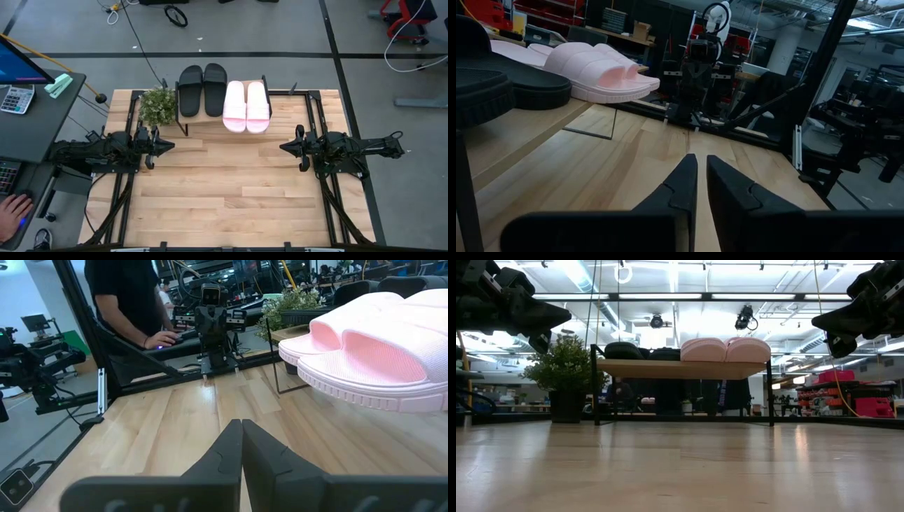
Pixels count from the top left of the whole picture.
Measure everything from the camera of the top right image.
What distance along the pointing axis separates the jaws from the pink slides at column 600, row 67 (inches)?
9.0

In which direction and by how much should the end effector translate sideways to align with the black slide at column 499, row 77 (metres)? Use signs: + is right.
-0.145

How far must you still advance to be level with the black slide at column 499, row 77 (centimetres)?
7.1

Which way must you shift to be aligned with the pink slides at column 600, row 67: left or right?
left

